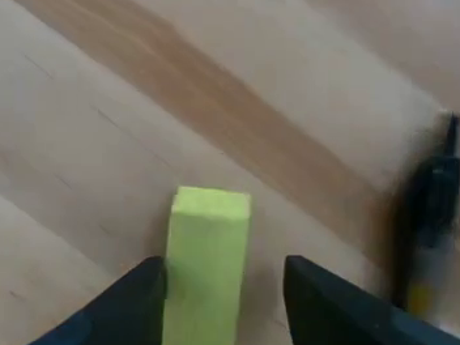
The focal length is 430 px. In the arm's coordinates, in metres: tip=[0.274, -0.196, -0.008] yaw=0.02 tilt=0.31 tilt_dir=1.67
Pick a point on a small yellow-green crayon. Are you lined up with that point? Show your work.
Small yellow-green crayon: at (205, 282)
Going straight down, the gripper lands at: (229, 272)
Offset right in the image ≈ -0.006 m
Offset up in the image ≈ -0.001 m
Image right, in the arm's axes = (cos(yaw), sin(yaw)) = (cos(0.02), sin(0.02)) = (1.000, 0.020)
Image up, in the arm's axes = (-sin(yaw), cos(yaw)) = (-0.020, 1.000)
Move = offset right * image right + offset up * image up = -0.006 * (1.000, 0.020) + (-0.001) * (-0.020, 1.000) = (-0.006, -0.001) m
Target = tip + move = (0.274, -0.196) + (-0.006, -0.001) = (0.268, -0.197) m
Distance to move = sqrt((-0.006)^2 + (-0.001)^2) = 0.006 m
Lined up (within 0.02 m)? 0.006 < 0.02, so yes
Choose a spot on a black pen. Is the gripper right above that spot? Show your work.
Black pen: at (430, 213)
Going straight down, the gripper lands at: (229, 272)
Offset right in the image ≈ 0.049 m
Offset up in the image ≈ 0.016 m
Image right, in the arm's axes = (cos(yaw), sin(yaw)) = (cos(0.02), sin(0.02)) = (1.000, 0.020)
Image up, in the arm's axes = (-sin(yaw), cos(yaw)) = (-0.020, 1.000)
Move = offset right * image right + offset up * image up = 0.049 * (1.000, 0.020) + 0.016 * (-0.020, 1.000) = (0.049, 0.017) m
Target = tip + move = (0.274, -0.196) + (0.049, 0.017) = (0.323, -0.179) m
Distance to move = sqrt(0.049^2 + 0.017^2) = 0.052 m
Lined up (within 0.02 m)? 0.052 >= 0.02, so no
